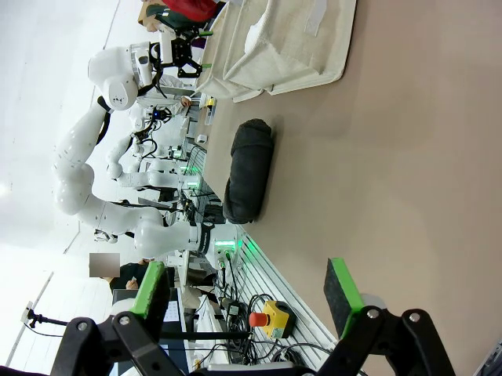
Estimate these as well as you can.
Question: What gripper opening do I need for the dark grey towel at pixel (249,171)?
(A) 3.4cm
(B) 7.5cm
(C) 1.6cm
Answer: (B)

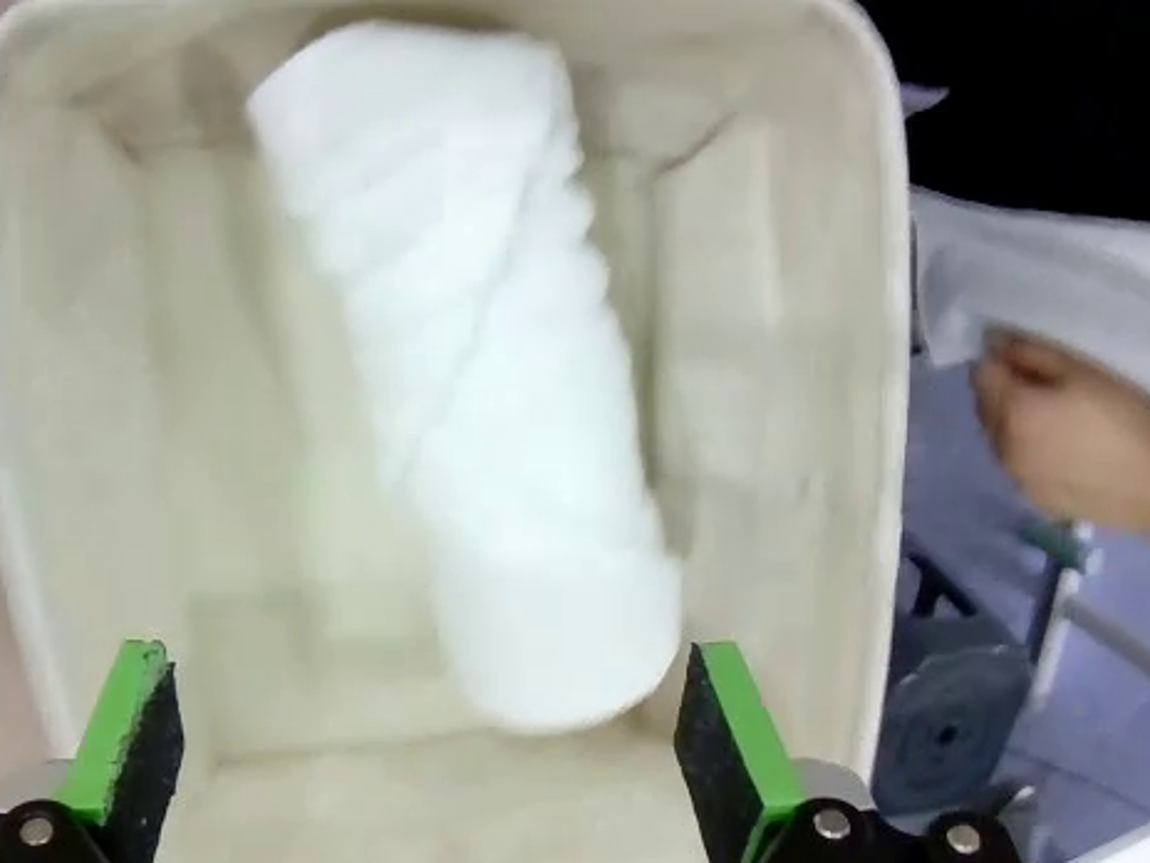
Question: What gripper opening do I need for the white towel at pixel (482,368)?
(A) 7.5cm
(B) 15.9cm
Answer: (A)

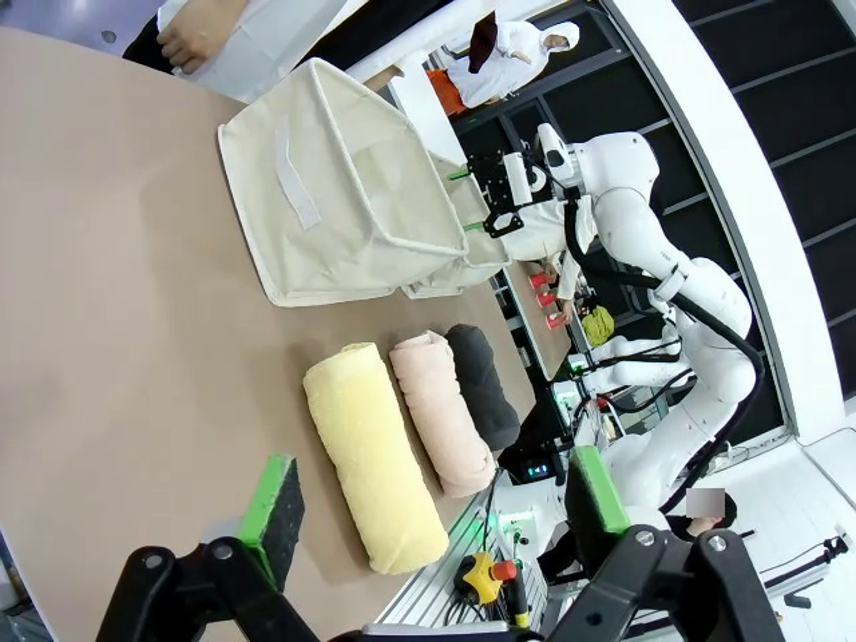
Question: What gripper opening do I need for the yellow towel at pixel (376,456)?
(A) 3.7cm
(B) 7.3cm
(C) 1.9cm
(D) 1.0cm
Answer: (B)

